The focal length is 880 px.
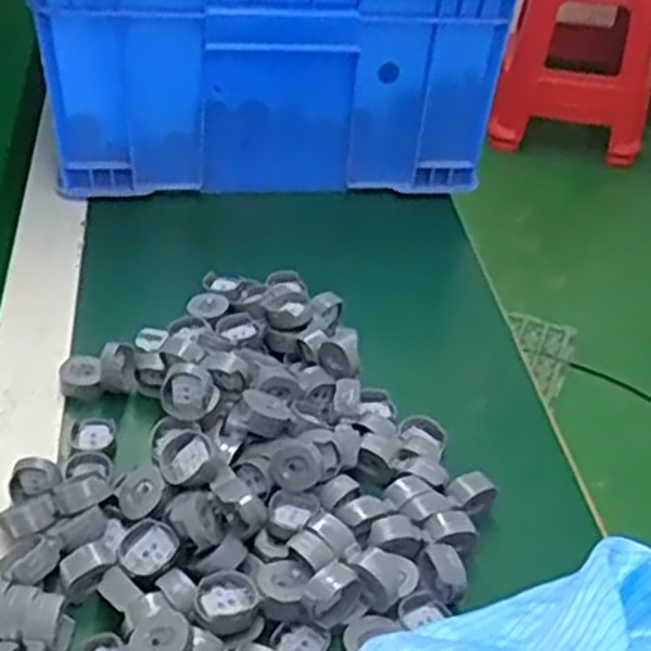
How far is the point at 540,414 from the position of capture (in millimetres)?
544

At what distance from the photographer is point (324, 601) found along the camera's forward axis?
0.394m

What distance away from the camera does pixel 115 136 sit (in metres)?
0.674

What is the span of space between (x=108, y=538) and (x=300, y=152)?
0.376 m

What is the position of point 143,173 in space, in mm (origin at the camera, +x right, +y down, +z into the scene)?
(-141, -116, 694)

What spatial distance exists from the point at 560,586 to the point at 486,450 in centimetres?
12.8

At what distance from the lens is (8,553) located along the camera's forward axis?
42.6 centimetres

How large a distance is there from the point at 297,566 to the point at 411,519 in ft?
0.225

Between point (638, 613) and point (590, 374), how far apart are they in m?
1.294

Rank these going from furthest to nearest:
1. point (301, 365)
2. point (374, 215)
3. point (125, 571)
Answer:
point (374, 215) > point (301, 365) > point (125, 571)

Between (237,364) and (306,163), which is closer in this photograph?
(237,364)

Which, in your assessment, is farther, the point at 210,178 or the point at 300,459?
the point at 210,178

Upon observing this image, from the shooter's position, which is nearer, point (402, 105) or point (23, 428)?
point (23, 428)

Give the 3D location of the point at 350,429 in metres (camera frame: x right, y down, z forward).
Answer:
(0.014, 0.058, 0.488)

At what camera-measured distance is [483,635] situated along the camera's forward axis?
384mm

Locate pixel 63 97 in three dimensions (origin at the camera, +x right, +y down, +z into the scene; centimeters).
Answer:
(-18.9, -16.3, 65.3)

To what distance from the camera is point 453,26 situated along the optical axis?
65.0cm

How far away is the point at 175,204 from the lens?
0.706 m

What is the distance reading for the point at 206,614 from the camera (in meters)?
0.388

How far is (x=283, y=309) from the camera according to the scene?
56.2 cm

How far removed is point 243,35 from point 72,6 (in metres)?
0.115

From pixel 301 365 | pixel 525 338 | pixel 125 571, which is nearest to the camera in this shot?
pixel 125 571

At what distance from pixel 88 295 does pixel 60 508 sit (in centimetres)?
20.3
